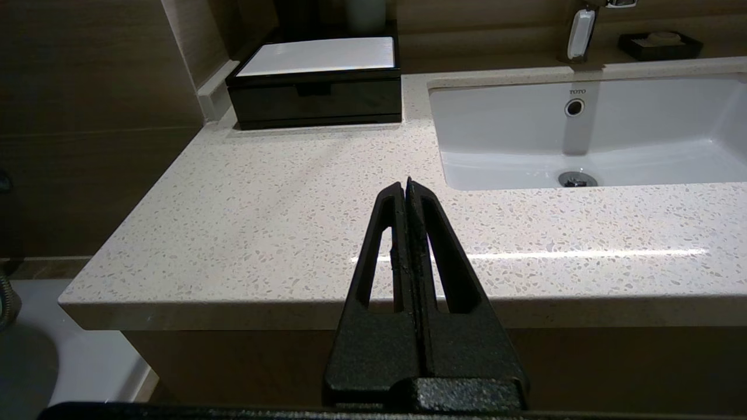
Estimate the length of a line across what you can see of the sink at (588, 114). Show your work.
True size: about 15.2 cm
Opposite edges: (587, 81), (590, 175)
Size in pixels = sqrt((590 - 587)^2 + (175 - 81)^2) = 94 px
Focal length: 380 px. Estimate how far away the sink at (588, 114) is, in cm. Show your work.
Depth = focal length * true size / size in pixels = 380 * 15.2 / 94 = 61.4 cm
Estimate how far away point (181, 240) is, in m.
0.343
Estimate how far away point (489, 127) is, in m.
0.635
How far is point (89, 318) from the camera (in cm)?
30.7
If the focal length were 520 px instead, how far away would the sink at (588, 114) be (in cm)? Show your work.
Depth = focal length * true size / size in pixels = 520 * 15.2 / 94 = 84.1 cm
